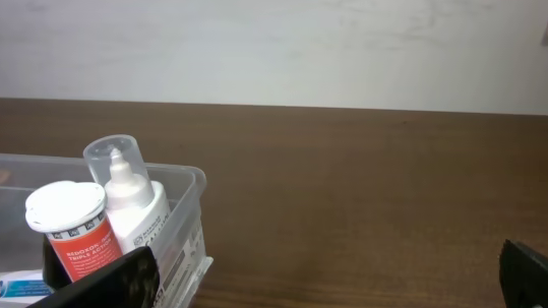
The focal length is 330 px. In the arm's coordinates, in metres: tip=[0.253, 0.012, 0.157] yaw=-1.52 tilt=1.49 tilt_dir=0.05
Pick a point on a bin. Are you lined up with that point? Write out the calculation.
Bin: at (25, 172)
Spot straight below the gripper: below the picture
Error right in the picture ≈ -0.252 m
Error up in the picture ≈ 0.169 m
Picture right, in the arm's axes = (cos(yaw), sin(yaw)) = (cos(-1.52), sin(-1.52)) = (0.051, -0.999)
Picture up, in the arm's axes = (-sin(yaw), cos(yaw)) = (0.999, 0.051)
Move = error right * picture right + error up * picture up = -0.252 * (0.051, -0.999) + 0.169 * (0.999, 0.051) = (0.156, 0.260) m
Goal = tip + move = (0.253, 0.012) + (0.156, 0.260) = (0.409, 0.272) m
Length of the move = sqrt(0.156^2 + 0.260^2) = 0.303 m
Lined up (within 0.02 m)? 0.303 >= 0.02, so no
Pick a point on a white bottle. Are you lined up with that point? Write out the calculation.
White bottle: at (138, 205)
Spot straight below the gripper: below the picture
Error right in the picture ≈ -0.117 m
Error up in the picture ≈ 0.103 m
Picture right, in the arm's axes = (cos(yaw), sin(yaw)) = (cos(-1.52), sin(-1.52)) = (0.051, -0.999)
Picture up, in the arm's axes = (-sin(yaw), cos(yaw)) = (0.999, 0.051)
Move = error right * picture right + error up * picture up = -0.117 * (0.051, -0.999) + 0.103 * (0.999, 0.051) = (0.097, 0.122) m
Goal = tip + move = (0.253, 0.012) + (0.097, 0.122) = (0.350, 0.134) m
Length of the move = sqrt(0.097^2 + 0.122^2) = 0.156 m
Lined up (within 0.02 m)? 0.156 >= 0.02, so no
